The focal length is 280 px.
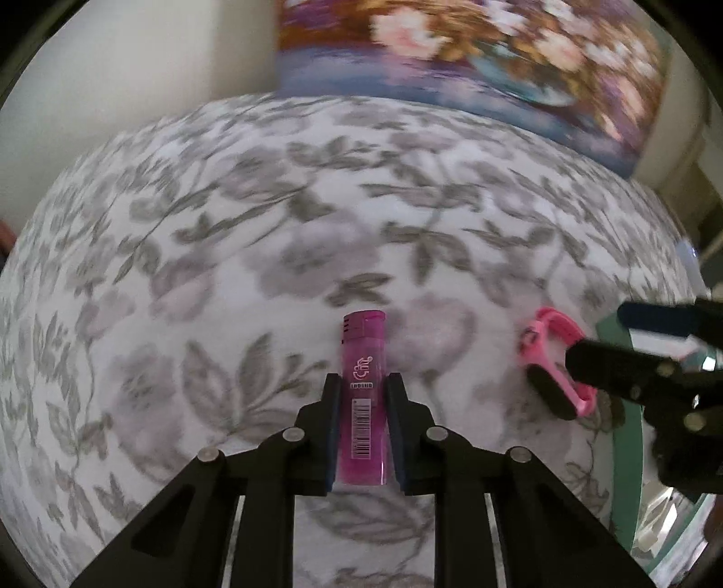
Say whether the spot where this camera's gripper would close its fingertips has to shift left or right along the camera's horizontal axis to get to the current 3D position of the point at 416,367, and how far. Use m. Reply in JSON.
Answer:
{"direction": "right", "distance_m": 0.028}

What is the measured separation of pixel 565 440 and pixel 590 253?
16.3cm

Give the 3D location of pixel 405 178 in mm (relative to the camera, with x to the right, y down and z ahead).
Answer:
(35, -101, 194)

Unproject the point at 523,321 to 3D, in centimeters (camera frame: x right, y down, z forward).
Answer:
(9.8, 0.7, 14.7)

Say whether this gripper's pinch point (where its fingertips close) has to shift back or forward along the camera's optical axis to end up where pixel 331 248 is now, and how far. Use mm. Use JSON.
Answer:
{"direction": "forward", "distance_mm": 31}

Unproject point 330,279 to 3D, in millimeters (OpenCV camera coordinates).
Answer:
(-16, -17, 152)

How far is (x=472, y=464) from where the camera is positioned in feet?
0.211

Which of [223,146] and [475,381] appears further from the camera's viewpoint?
[223,146]

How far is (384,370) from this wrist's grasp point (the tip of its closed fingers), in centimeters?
1.6

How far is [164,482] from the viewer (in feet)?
0.317

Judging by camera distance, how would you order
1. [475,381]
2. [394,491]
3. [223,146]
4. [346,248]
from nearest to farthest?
[394,491]
[475,381]
[346,248]
[223,146]

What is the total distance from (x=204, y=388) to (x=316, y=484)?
0.290 feet

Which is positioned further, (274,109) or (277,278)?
(274,109)

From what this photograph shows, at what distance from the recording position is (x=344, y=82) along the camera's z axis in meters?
0.253

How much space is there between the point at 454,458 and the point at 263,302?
4.70 inches

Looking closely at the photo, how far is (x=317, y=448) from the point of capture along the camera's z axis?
0.076m

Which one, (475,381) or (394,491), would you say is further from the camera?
(475,381)

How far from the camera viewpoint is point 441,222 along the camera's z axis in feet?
0.576

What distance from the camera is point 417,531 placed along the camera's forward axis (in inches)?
3.88

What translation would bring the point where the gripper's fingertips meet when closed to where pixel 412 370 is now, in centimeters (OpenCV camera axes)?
(2.6, -0.5, 0.3)

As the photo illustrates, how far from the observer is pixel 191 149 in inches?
8.45

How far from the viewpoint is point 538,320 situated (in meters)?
0.137

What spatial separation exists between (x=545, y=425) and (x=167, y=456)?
0.205 meters

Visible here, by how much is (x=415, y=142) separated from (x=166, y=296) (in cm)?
23.9

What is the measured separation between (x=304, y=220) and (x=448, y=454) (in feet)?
0.506

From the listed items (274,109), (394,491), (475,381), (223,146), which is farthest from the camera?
(274,109)

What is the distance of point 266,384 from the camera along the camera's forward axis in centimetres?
12.6
